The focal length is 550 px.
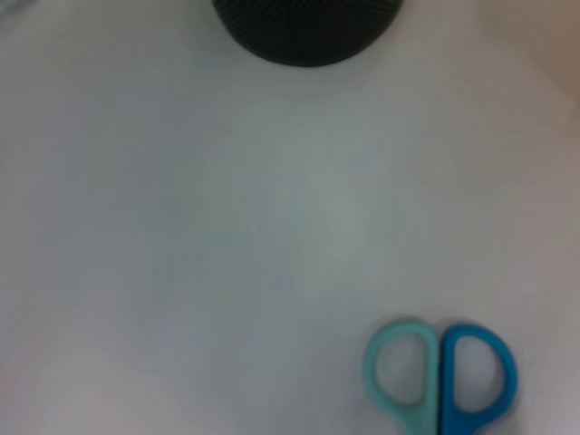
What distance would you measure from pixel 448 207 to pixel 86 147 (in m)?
0.142

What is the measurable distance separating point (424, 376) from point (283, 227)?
0.244 ft

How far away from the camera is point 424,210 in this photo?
0.204m

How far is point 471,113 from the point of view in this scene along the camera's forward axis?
20.6 centimetres

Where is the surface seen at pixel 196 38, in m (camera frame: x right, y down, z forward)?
(-0.040, -0.072, 0.220)

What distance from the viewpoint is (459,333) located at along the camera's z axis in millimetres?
195

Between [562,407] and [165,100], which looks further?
[165,100]

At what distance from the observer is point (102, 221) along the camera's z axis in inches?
8.48

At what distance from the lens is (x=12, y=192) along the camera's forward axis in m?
0.220

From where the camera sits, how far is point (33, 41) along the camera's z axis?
0.745 feet

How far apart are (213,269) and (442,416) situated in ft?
0.319

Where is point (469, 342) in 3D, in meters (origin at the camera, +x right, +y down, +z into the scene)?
(0.062, 0.044, 0.197)

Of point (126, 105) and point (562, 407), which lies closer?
point (562, 407)

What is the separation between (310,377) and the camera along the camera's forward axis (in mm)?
201

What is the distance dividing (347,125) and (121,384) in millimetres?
130

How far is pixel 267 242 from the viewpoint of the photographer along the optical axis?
0.682 ft

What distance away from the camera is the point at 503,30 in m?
0.209

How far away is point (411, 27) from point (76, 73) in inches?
5.29

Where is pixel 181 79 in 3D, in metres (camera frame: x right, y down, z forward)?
(-0.045, -0.055, 0.219)

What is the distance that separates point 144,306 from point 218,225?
0.042 m
